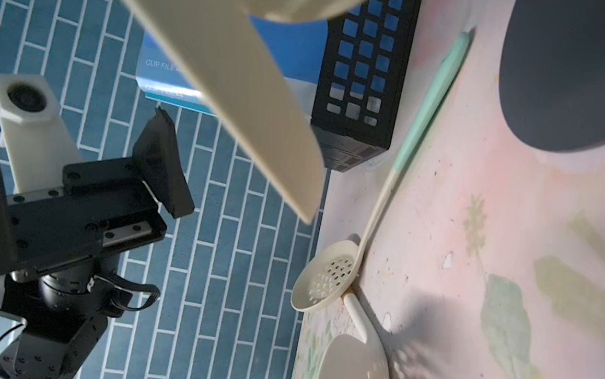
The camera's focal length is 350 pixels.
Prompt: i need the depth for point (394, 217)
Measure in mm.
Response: Approximately 327 millimetres.

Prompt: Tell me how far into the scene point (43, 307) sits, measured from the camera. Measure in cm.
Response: Somewhere near 34.5 centimetres.

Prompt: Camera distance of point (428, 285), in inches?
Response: Point (428, 285) sits about 8.9 inches away.

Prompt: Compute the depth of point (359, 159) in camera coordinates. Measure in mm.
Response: 486 millimetres, roughly.

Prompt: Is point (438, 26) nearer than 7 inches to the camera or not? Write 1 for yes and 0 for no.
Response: 0

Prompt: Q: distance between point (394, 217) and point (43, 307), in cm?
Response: It's about 32.9 centimetres.

